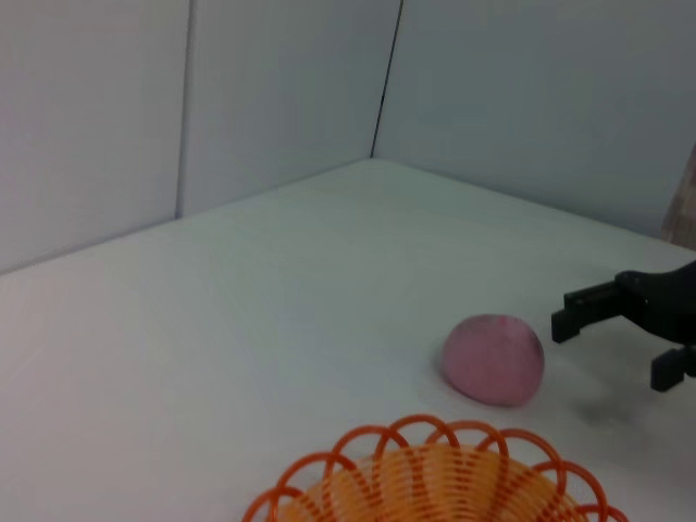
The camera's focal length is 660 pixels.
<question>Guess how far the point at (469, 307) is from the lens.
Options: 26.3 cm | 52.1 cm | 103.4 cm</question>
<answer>52.1 cm</answer>
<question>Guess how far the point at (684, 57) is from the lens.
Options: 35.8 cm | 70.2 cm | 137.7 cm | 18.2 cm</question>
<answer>70.2 cm</answer>
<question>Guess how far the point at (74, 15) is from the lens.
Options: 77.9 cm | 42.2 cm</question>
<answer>42.2 cm</answer>
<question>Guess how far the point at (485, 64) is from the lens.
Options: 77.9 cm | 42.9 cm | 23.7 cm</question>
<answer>77.9 cm</answer>
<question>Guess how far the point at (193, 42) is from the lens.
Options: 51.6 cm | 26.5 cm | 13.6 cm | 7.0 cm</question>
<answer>51.6 cm</answer>
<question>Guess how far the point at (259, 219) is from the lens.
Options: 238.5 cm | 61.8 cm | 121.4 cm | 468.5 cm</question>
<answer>61.8 cm</answer>
